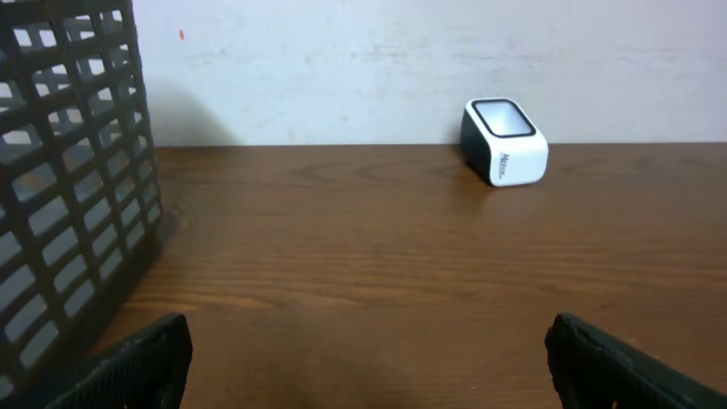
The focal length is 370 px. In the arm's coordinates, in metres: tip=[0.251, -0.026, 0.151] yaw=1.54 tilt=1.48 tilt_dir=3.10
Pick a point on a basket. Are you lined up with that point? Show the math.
Basket: pixel (80, 188)
Going straight down, the gripper lands: below the picture
Error right in the picture: about -0.185 m
Error up in the picture: about 0.146 m
Picture right, in the arm's axes = (cos(yaw), sin(yaw)) = (cos(1.54), sin(1.54)) = (0.031, 1.000)
Picture up, in the arm's axes = (-sin(yaw), cos(yaw)) = (-1.000, 0.031)
Move = error right * picture right + error up * picture up = -0.185 * (0.031, 1.000) + 0.146 * (-1.000, 0.031) = (-0.152, -0.180) m
New position = tip + move = (0.251, -0.026) + (-0.152, -0.180) = (0.099, -0.206) m
Distance to move = sqrt((-0.152)^2 + (-0.180)^2) = 0.236 m
Lined up (within 0.02 m)? 0.236 >= 0.02, so no
